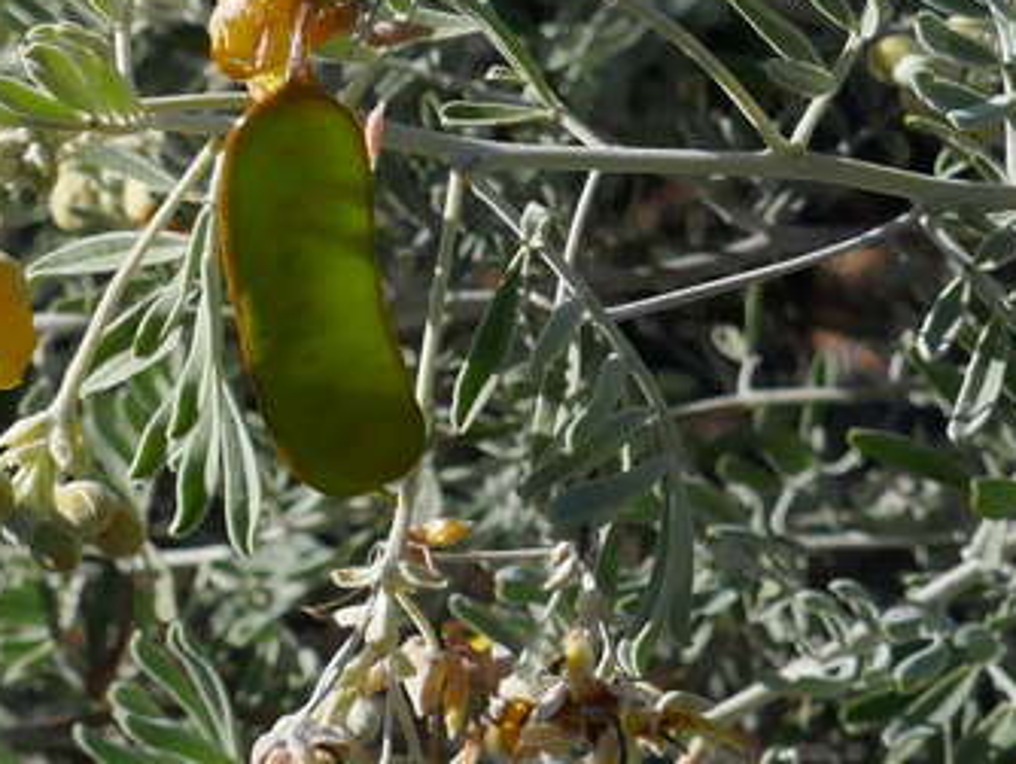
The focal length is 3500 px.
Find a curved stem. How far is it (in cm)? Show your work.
Position in the image: (120, 287)
Edges: (50, 418), (205, 144)
Apparent span = sqrt((205 - 50)**2 + (418 - 144)**2) = 315 px
True span ~ 3.2 cm
Distance from the camera = focal length * true span / apparent span = 3500 * 3.2 / 315 = 35.6 cm
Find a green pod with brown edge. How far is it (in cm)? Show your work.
Position in the image: (314, 293)
Edges: (275, 92), (357, 494)
Apparent span = sqrt((357 - 275)**2 + (494 - 92)**2) = 410 px
True span ~ 3.8 cm
Distance from the camera = focal length * true span / apparent span = 3500 * 3.8 / 410 = 32.4 cm
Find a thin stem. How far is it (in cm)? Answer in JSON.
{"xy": [707, 165], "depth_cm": 36.1}
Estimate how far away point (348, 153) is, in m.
0.32
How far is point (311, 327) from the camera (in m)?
0.32
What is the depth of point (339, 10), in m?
0.34
